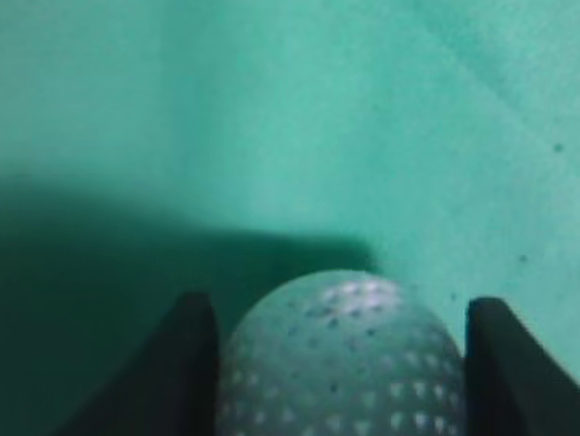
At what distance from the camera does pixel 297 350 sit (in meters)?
0.112

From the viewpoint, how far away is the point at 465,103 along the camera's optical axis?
0.438 ft

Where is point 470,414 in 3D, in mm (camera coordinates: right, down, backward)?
(24, 26, -108)

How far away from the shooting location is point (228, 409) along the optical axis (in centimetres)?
11.4

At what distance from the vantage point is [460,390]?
109 mm

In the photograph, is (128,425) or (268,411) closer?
(128,425)

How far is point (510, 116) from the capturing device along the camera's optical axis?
0.439ft

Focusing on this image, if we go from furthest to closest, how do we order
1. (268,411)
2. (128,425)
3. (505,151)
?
1. (505,151)
2. (268,411)
3. (128,425)

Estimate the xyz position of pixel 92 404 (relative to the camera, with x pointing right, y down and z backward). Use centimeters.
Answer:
(-2.1, 1.9, -8.8)

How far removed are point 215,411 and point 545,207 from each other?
0.221 ft

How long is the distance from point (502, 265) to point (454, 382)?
3.5 centimetres

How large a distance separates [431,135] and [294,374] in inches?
1.93

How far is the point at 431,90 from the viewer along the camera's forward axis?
0.437 feet

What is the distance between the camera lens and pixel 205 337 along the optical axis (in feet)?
0.342

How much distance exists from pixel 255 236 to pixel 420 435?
46mm

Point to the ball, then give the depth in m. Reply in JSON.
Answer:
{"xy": [342, 395], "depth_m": 0.108}

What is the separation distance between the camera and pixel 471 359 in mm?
106
